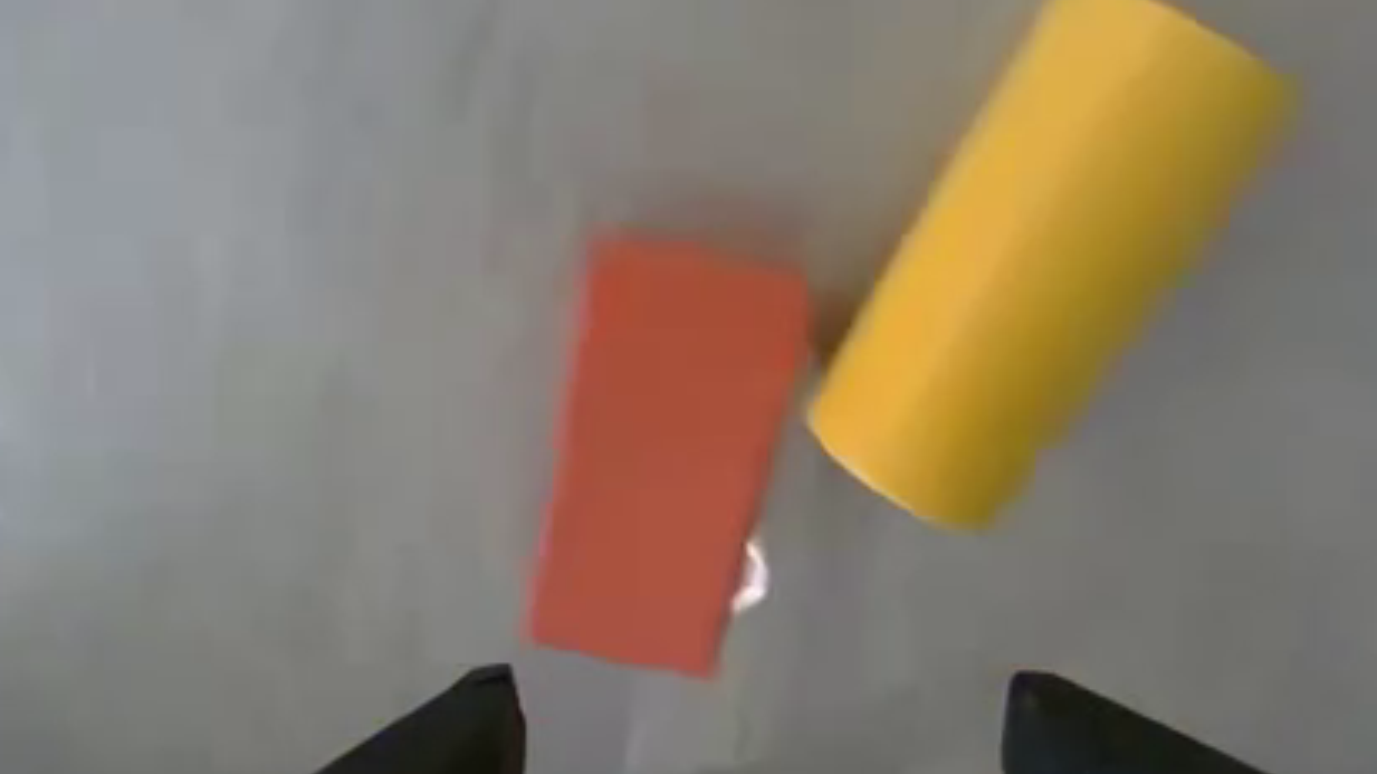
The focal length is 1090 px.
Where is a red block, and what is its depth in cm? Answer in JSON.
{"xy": [695, 316], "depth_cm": 13.6}
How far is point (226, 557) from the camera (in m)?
0.18
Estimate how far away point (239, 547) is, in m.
0.17
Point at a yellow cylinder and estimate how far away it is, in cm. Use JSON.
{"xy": [1134, 118], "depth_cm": 11.5}
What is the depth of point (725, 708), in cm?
19.0
